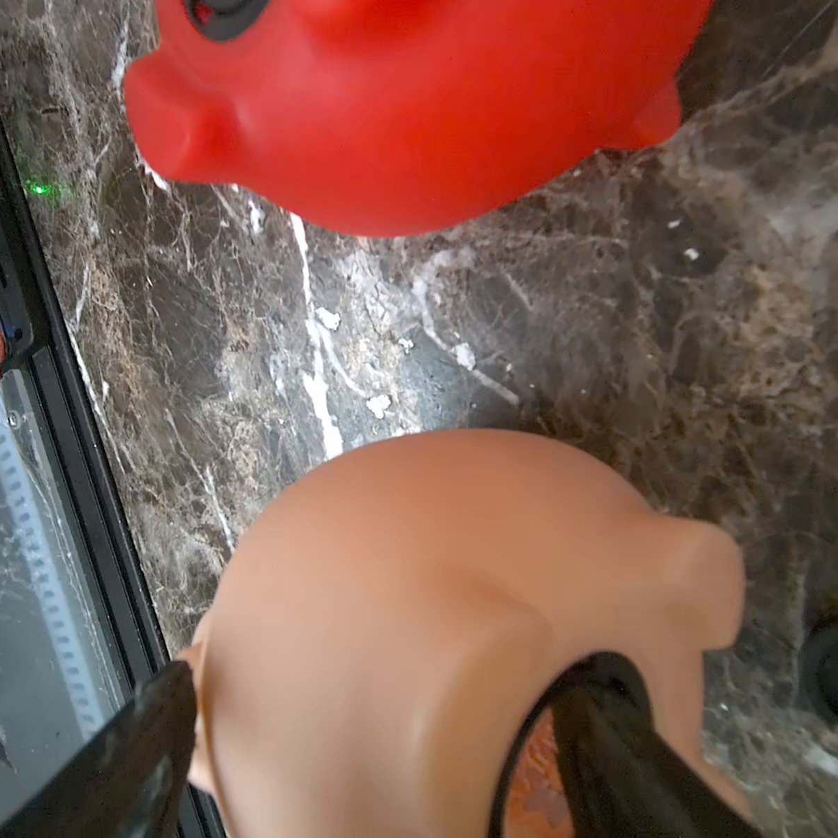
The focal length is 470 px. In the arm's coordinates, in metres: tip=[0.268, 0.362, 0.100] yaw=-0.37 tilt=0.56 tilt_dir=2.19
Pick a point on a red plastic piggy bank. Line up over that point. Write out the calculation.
Red plastic piggy bank: at (394, 114)
Going straight down, the gripper lands at: (373, 684)
Gap right in the picture ~ 0.003 m
Gap up in the picture ~ 0.099 m
Picture right, in the arm's axes = (cos(yaw), sin(yaw)) = (cos(-0.37), sin(-0.37)) = (0.932, -0.362)
Picture up, in the arm's axes = (-sin(yaw), cos(yaw)) = (0.362, 0.932)
Move = gap right * picture right + gap up * picture up = 0.003 * (0.932, -0.362) + 0.099 * (0.362, 0.932) = (0.039, 0.091) m
Target = tip + move = (0.268, 0.362) + (0.039, 0.091) = (0.307, 0.453) m
Distance to move = sqrt(0.039**2 + 0.091**2) = 0.099 m
Already lined up (within 0.02 m)? 0.099 >= 0.02, so no
